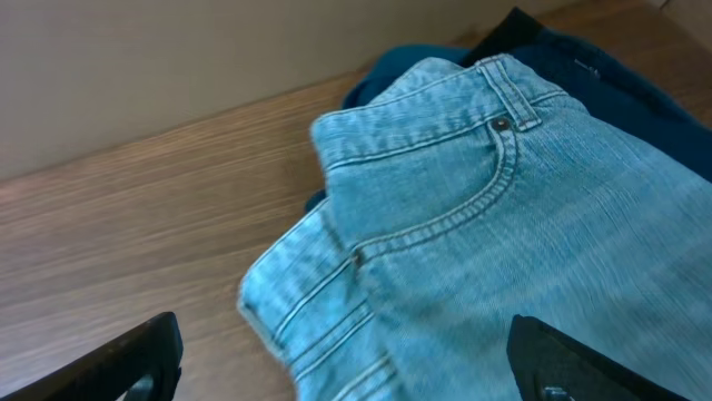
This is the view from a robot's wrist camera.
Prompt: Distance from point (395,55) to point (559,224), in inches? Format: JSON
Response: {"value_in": 7.0}

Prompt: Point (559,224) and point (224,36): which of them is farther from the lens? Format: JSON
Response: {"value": "point (224,36)"}

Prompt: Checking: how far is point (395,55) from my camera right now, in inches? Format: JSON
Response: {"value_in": 11.1}

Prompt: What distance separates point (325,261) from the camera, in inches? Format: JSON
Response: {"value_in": 7.6}

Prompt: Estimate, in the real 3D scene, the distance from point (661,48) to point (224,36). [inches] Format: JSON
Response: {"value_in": 14.1}

